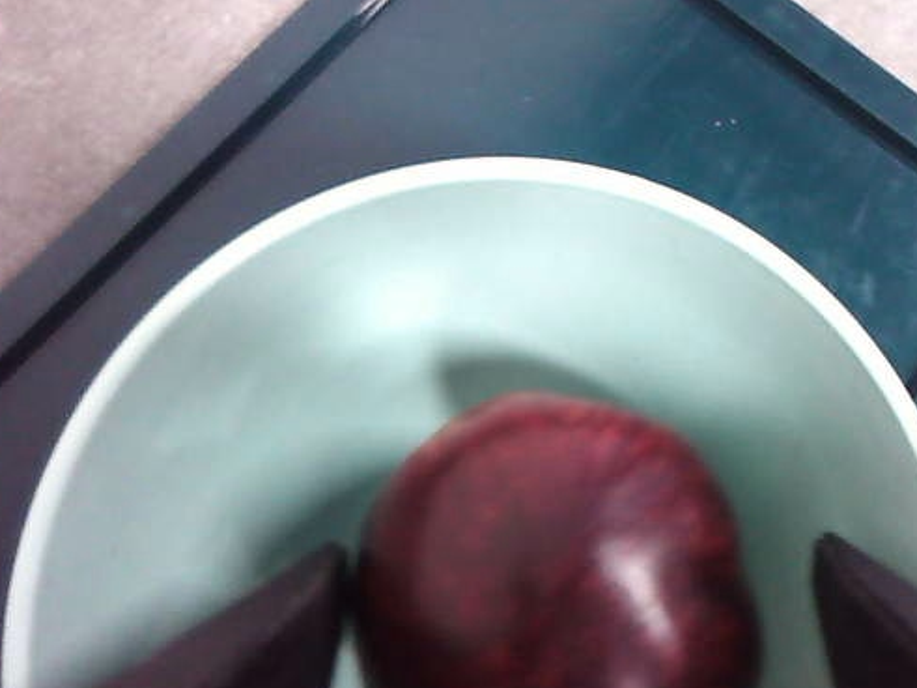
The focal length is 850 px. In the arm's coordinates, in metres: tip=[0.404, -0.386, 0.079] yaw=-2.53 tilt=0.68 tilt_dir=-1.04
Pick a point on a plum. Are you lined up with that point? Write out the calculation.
Plum: pixel (559, 601)
Spot straight below the gripper: (590, 562)
Offset right in the image ~ -0.005 m
Offset up in the image ~ -0.006 m
Image right, in the arm's axes = (cos(yaw), sin(yaw)) = (cos(-2.53), sin(-2.53)) = (-0.819, -0.574)
Image up, in the arm's axes = (-sin(yaw), cos(yaw)) = (0.574, -0.819)
Move = offset right * image right + offset up * image up = -0.005 * (-0.819, -0.574) + (-0.006) * (0.574, -0.819) = (0.001, 0.008) m
Target = tip + move = (0.404, -0.386) + (0.001, 0.008) = (0.405, -0.378) m
Distance to move = sqrt(0.001**2 + 0.008**2) = 0.008 m
Lined up (within 0.02 m)? 0.008 < 0.02, so yes
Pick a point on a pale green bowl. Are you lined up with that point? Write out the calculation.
Pale green bowl: pixel (531, 281)
Spot straight below the gripper: (590, 562)
Offset right in the image ~ -0.009 m
Offset up in the image ~ 0.048 m
Image right, in the arm's axes = (cos(yaw), sin(yaw)) = (cos(-2.53), sin(-2.53)) = (-0.819, -0.574)
Image up, in the arm's axes = (-sin(yaw), cos(yaw)) = (0.574, -0.819)
Move = offset right * image right + offset up * image up = -0.009 * (-0.819, -0.574) + 0.048 * (0.574, -0.819) = (0.035, -0.034) m
Target = tip + move = (0.404, -0.386) + (0.035, -0.034) = (0.439, -0.420) m
Distance to move = sqrt(0.035**2 + (-0.034)**2) = 0.049 m
Lined up (within 0.02 m)? 0.049 >= 0.02, so no
